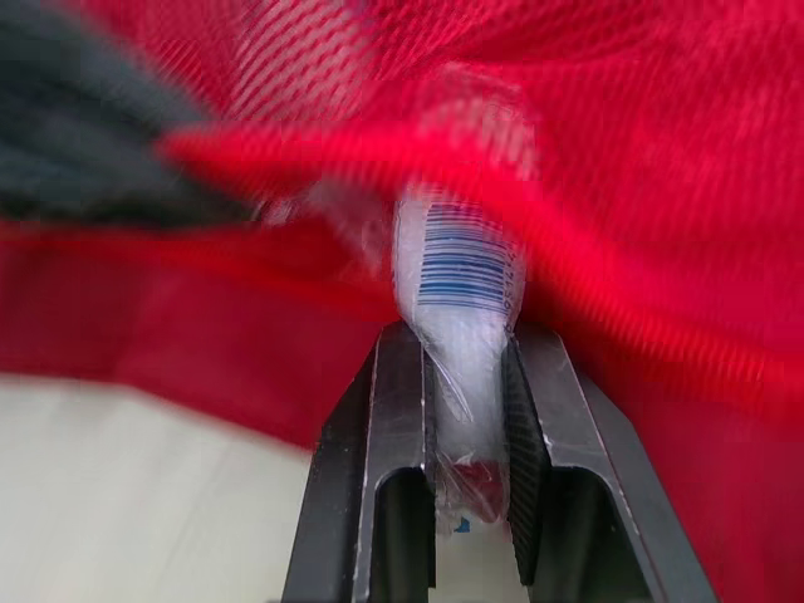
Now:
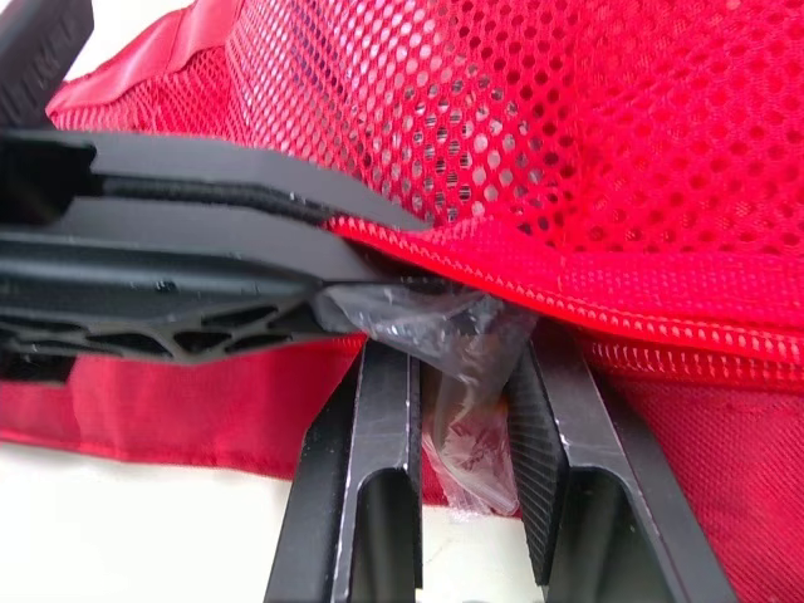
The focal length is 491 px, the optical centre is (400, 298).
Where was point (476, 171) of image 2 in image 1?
moved
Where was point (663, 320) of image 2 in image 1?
moved
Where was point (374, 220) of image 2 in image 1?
moved
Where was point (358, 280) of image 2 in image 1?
moved
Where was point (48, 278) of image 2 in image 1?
out of view
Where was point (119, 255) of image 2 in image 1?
out of view
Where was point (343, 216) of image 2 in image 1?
moved
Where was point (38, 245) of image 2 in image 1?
out of view
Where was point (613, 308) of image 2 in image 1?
moved
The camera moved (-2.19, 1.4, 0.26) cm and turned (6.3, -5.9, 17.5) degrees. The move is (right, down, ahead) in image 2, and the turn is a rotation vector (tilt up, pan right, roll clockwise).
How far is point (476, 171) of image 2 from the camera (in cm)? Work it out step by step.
In image 1: it moved, so can't triangulate
Depth ≈ 9.2 cm
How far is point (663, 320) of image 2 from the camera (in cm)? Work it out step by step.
In image 1: it moved, so can't triangulate
Depth ≈ 6.9 cm
